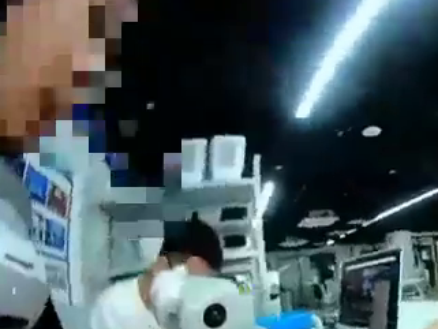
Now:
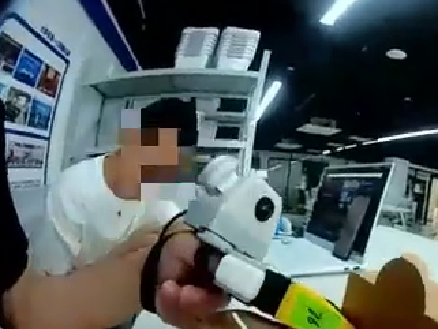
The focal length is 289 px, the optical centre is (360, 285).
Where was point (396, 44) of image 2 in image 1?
[368, 121]
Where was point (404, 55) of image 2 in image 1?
[379, 130]
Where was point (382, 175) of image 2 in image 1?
[396, 257]
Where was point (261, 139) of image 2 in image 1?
[267, 242]
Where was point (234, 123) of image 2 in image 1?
[237, 231]
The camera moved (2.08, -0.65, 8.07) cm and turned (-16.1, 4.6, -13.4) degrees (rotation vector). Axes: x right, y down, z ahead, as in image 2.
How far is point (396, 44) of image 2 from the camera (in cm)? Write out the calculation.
In image 1: (368, 121)
Lens distortion: too large to triangulate
Depth ~ 219.2 cm
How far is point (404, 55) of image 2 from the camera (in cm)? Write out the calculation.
In image 1: (379, 130)
Lens distortion: too large to triangulate
Depth ~ 238.3 cm
